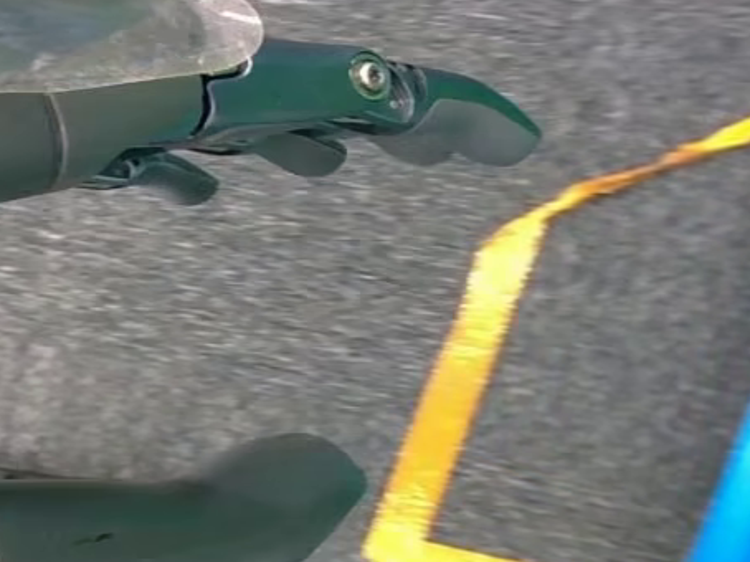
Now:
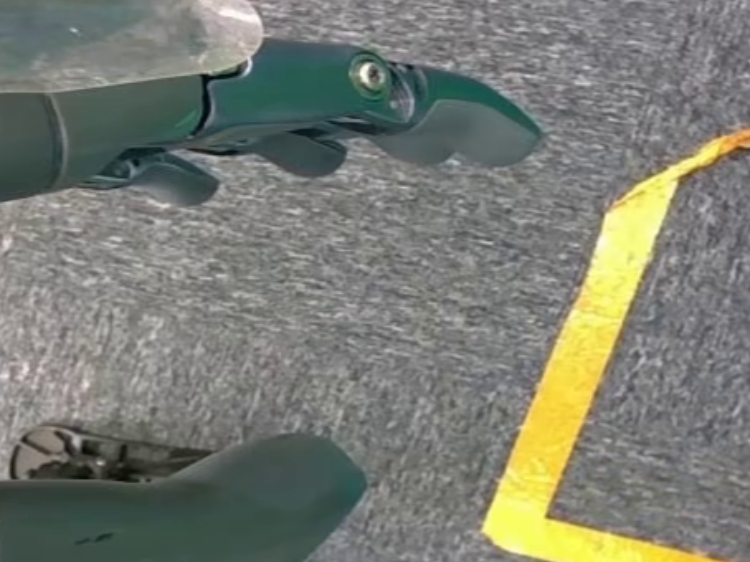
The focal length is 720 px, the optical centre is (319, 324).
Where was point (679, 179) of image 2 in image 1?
[544, 220]
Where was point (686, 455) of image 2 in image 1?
[553, 478]
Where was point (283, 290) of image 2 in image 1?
[173, 320]
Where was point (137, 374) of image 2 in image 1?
[26, 403]
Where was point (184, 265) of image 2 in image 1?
[75, 295]
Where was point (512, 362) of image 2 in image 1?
[392, 391]
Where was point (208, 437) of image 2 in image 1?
[97, 466]
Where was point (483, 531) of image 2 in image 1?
[364, 554]
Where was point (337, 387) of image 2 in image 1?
[225, 416]
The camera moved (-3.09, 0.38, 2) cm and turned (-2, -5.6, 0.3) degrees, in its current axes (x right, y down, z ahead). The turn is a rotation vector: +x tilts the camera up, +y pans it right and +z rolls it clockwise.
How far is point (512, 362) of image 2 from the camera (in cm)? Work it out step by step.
Match in image 1: (392, 391)
Lens distortion: small
Without the rotation = (392, 391) rotated by (2, 5.6, -0.3) degrees = (464, 366)
Shift in x = 464 − 512 = -48 px
Pixels from centre = 464 − 319 = 145 px
Depth = (focal length × move right − pixels from centre × move ahead) ÷ shift = (720 × (-3.09) − 145 × 2) ÷ (-48) = (-2224.8 − 290) ÷ (-48) = -2514.8 ÷ (-48) = 52.4 cm
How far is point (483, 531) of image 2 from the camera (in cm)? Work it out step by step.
Match in image 1: (364, 554)
Lens distortion: small
Without the rotation = (364, 554) rotated by (2, 5.6, -0.3) degrees = (436, 529)
Shift in x = 436 − 483 = -47 px
Pixels from centre = 436 − 319 = 117 px
Depth = (focal length × move right − pixels from centre × move ahead) ÷ shift = (720 × (-3.09) − 117 × 2) ÷ (-47) = (-2224.8 − 234) ÷ (-47) = -2458.8 ÷ (-47) = 52.3 cm
